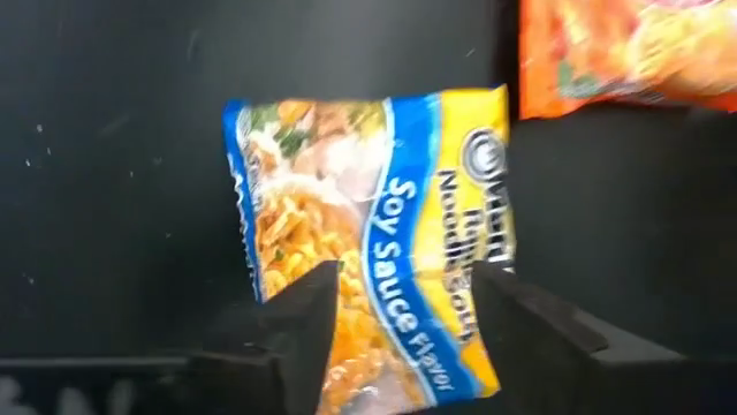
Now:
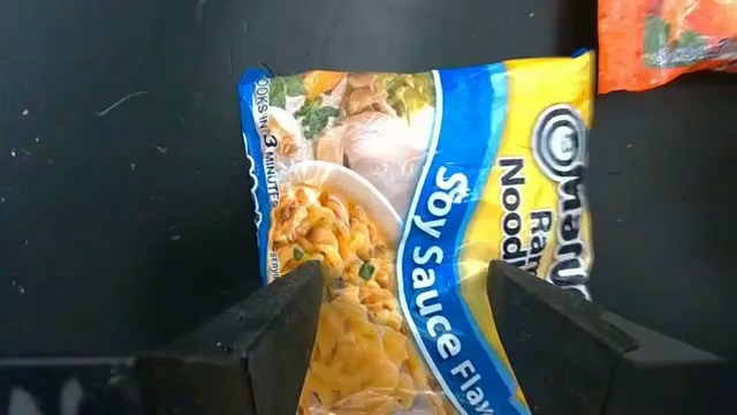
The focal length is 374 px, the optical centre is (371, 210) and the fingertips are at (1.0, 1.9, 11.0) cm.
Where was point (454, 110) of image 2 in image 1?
[402, 131]
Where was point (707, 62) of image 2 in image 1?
[602, 96]
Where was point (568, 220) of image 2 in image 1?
[493, 217]
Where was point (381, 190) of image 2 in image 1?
[348, 198]
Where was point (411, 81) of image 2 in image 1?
[368, 108]
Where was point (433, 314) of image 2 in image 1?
[394, 297]
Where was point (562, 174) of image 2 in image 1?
[486, 181]
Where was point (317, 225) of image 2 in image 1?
[296, 228]
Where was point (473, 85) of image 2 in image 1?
[415, 112]
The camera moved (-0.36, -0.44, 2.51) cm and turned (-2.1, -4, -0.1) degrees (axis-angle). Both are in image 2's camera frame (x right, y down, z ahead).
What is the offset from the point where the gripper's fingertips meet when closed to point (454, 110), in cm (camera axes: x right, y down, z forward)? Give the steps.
Same point in image 1: (402, 131)
Lens distortion: small
Without the rotation = (402, 131) rotated by (2.1, 4, 0.1) degrees = (429, 116)
Shift in x = 429 - 454 = -25 px
Pixels from centre = 429 - 371 = 58 px
Depth = (focal length × move right - pixels from centre × move ahead) / shift = (374 × (-0.36) - 58 × 2.51) / (-25) = (-134.64 - 145.58) / (-25) = -280.22 / (-25) = 11.2 cm
Right of the camera = (x - centre x) × depth / focal length = (454 - 371) × 11.2 / 374 = 2.5 cm
Down from the camera = (y - centre y) × depth / focal length = (110 - 210) × 11.2 / 374 = -3.0 cm
From the fingertips = (right, down, depth) - fingertips = (2.5, -3.0, 11.2) - (1.0, 1.9, 11.0) = (1.5, -4.9, 0.2) cm
Between the fingers? no
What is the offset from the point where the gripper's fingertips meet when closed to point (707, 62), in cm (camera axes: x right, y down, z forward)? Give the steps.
Same point in image 1: (602, 96)
Lens distortion: small
Without the rotation = (602, 96) rotated by (2.1, 4, 0.1) degrees = (643, 75)
Shift in x = 643 - 707 = -64 px
Pixels from centre = 643 - 371 = 272 px
Depth = (focal length × move right - pixels from centre × move ahead) / shift = (374 × (-0.36) - 272 × 2.51) / (-64) = (-134.64 - 682.72) / (-64) = -817.36 / (-64) = 12.8 cm
Right of the camera = (x - centre x) × depth / focal length = (707 - 371) × 12.8 / 374 = 11.5 cm
Down from the camera = (y - centre y) × depth / focal length = (62 - 210) × 12.8 / 374 = -5.1 cm
From the fingertips = (right, down, depth) - fingertips = (11.5, -5.1, 12.8) - (1.0, 1.9, 11.0) = (10.5, -7.0, 1.8) cm
Between the fingers? no
